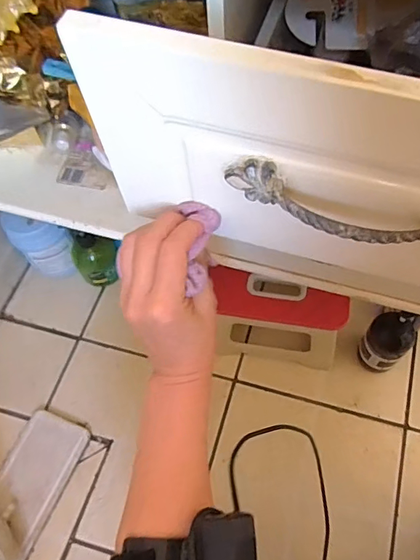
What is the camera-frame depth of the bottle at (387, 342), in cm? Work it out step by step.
Opposite edges: (386, 311), (386, 371)
Physical size across the line of sight ≈ 10.1 cm
Apparent size = 371 − 311 = 60 px
Focal length ≈ 440 px
Depth = focal length × physical size ÷ apparent size = 440 × 10.1 ÷ 60 = 74.1 cm
